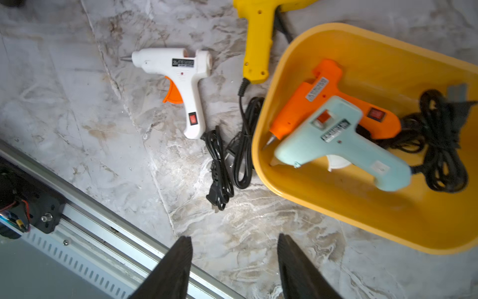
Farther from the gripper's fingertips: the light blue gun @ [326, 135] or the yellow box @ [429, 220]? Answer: The yellow box
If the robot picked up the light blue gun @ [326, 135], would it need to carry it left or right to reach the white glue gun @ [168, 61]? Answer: Left
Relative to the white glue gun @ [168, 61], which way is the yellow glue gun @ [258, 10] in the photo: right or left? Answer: Right
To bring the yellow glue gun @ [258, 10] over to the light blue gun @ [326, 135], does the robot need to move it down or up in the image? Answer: Down
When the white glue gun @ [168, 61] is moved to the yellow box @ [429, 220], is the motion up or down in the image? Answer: Down
